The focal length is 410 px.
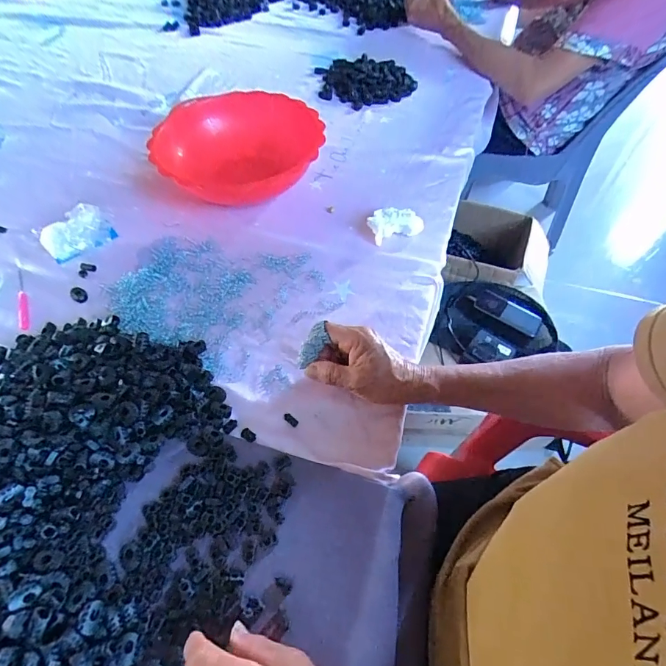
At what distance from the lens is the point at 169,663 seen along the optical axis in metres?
0.302

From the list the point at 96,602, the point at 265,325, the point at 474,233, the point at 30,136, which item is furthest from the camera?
the point at 474,233

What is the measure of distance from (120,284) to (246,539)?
1.158ft

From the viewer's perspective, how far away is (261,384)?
44.2cm

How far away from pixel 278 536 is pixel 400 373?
0.179 m

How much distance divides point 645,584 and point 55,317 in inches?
23.13

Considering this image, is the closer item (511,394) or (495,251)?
(511,394)

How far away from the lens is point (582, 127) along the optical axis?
0.852 metres

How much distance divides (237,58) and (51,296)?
0.667m

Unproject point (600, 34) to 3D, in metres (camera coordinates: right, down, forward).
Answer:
(0.415, -0.462, 0.635)

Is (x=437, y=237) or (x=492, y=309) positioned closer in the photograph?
(x=437, y=237)

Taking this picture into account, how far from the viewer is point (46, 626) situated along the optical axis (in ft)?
0.992

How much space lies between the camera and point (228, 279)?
1.737 ft

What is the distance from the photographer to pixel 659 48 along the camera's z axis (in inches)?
26.76

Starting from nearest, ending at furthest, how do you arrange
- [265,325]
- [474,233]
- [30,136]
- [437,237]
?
1. [265,325]
2. [437,237]
3. [30,136]
4. [474,233]

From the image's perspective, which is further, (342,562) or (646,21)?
(646,21)

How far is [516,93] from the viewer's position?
0.806 metres

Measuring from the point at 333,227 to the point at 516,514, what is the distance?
42.5cm

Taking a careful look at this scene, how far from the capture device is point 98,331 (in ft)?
1.531

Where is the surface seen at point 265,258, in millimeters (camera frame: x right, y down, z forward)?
(-92, -101, 555)

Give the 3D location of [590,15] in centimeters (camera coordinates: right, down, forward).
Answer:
(38.8, -47.8, 61.8)

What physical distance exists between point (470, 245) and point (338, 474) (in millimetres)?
873

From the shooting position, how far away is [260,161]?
0.667 metres
